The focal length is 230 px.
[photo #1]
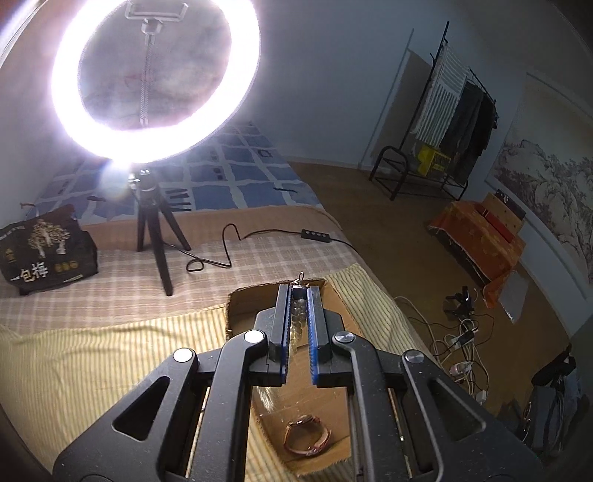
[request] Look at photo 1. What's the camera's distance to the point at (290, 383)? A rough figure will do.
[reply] 1 foot.
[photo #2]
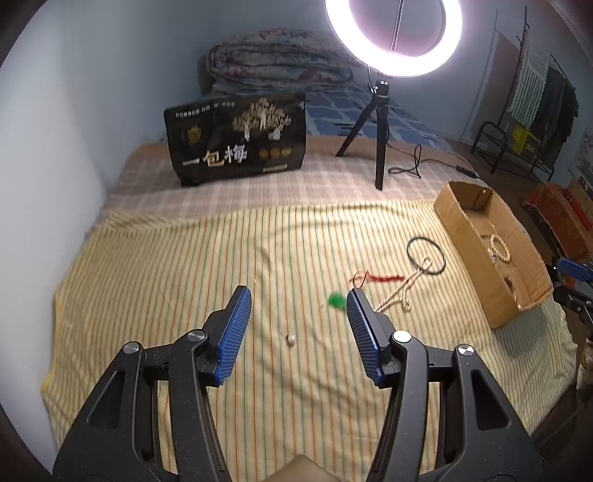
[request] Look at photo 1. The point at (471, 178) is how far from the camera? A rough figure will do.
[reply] 8 feet.
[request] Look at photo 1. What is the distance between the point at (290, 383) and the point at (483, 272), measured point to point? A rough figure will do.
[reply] 5 feet.
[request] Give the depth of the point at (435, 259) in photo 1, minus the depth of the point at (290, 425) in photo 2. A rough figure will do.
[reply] 4 feet.
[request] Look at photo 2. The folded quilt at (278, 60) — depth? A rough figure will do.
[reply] 3 feet.
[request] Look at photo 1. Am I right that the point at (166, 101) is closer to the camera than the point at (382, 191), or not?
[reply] Yes.
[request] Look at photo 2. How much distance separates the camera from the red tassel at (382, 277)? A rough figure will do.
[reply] 1 foot.
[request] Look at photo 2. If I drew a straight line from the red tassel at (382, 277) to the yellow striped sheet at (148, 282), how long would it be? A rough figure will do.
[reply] 1 foot.
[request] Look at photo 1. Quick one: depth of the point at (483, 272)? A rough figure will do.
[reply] 4 feet.
